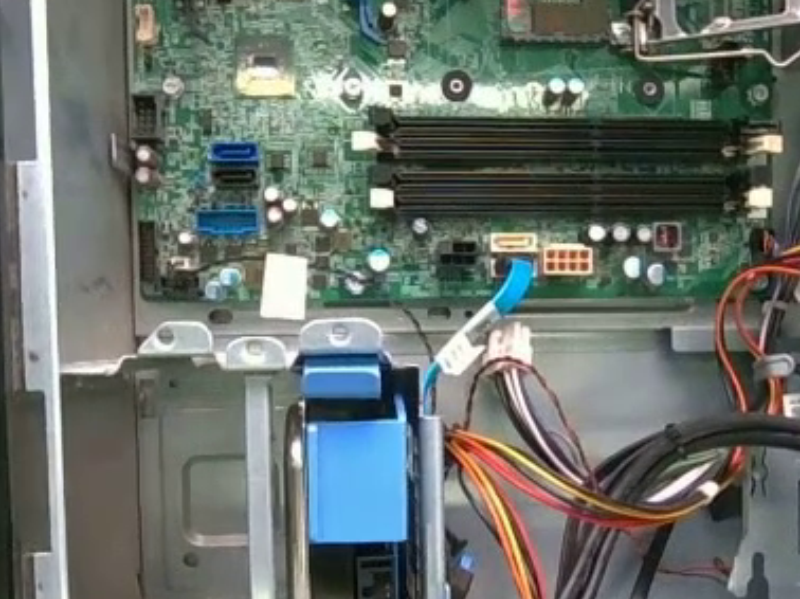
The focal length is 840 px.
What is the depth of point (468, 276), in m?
0.325
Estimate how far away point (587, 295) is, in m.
0.332
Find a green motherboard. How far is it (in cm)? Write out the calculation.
Location: (388, 94)
Edge pixels: (132, 84), (771, 84)
Size in pixels = 771 - 132 = 639 px
Physical size ≈ 25.0 cm
Distance = focal length * physical size / size in pixels = 840 * 25.0 / 639 = 32.9 cm
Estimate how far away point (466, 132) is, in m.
0.320
